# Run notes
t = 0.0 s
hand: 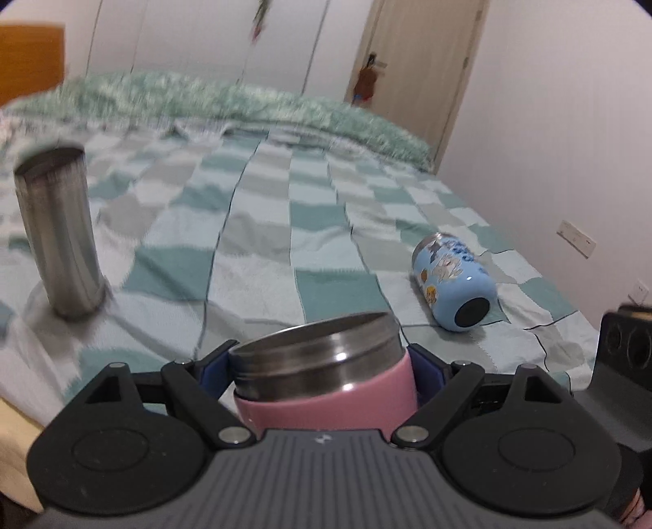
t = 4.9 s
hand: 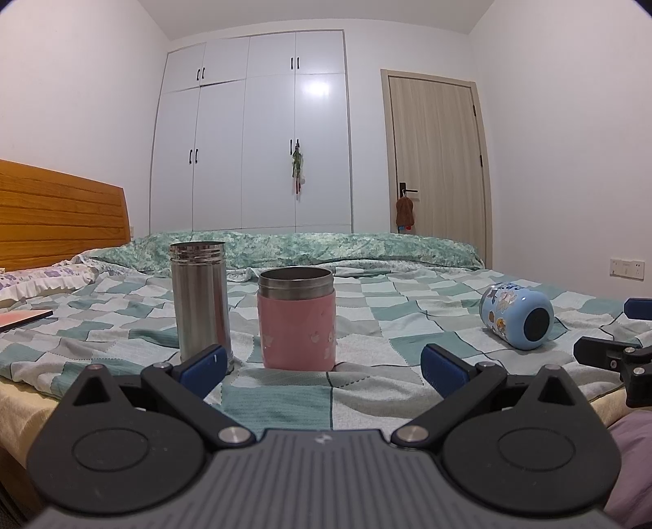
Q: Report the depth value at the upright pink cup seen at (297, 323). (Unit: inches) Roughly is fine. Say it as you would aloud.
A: Eleven inches
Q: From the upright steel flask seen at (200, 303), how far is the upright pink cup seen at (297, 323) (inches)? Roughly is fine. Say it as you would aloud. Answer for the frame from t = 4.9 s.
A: Four inches
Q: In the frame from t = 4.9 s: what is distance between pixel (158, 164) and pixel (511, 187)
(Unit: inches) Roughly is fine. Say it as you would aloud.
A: One hundred fifteen inches
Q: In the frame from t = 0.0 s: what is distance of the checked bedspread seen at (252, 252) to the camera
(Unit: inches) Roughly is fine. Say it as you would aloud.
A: Fourteen inches
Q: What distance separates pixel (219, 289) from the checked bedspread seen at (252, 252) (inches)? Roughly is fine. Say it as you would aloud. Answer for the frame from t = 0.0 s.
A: Three inches
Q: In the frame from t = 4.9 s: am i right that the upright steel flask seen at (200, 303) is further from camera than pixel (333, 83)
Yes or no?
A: No
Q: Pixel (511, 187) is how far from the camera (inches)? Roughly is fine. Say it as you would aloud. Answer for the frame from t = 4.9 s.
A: Seventy-nine inches
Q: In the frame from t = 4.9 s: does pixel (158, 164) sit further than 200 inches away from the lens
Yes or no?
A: No
